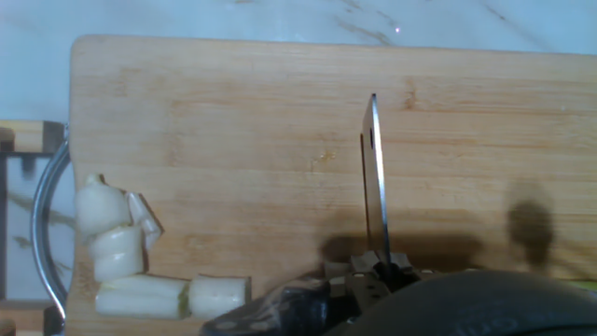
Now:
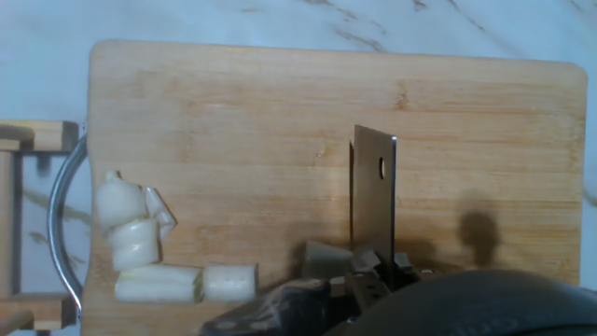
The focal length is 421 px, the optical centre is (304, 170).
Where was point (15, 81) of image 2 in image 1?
out of view
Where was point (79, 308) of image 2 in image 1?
[63, 318]
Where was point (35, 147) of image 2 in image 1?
[16, 149]
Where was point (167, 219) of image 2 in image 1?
[152, 228]
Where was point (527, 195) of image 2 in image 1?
[554, 206]
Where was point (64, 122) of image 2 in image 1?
[45, 122]
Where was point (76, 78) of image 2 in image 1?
[61, 75]
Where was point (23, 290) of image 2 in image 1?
[8, 297]
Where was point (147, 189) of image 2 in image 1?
[131, 194]
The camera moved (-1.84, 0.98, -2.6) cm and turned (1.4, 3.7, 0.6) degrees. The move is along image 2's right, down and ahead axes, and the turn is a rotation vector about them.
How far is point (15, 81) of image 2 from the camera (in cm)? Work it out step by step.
Same point in image 1: out of view, so can't triangulate
Depth ≈ 28.5 cm
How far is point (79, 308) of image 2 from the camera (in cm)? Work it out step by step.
Same point in image 1: (63, 318)
Lens distortion: small
Without the rotation = (63, 318) rotated by (-1.4, -3.7, -0.6) degrees = (25, 339)
Parallax in x = 25 - 79 = -54 px
Pixels from centre = 25 - 304 = -279 px
Depth = (focal length × move right - pixels from centre × move ahead) / parallax = (421 × (-1.84) - (-279) × (-2.6)) / (-54) = (-774.64 - 725.4) / (-54) = -1500.04 / (-54) = 27.8 cm
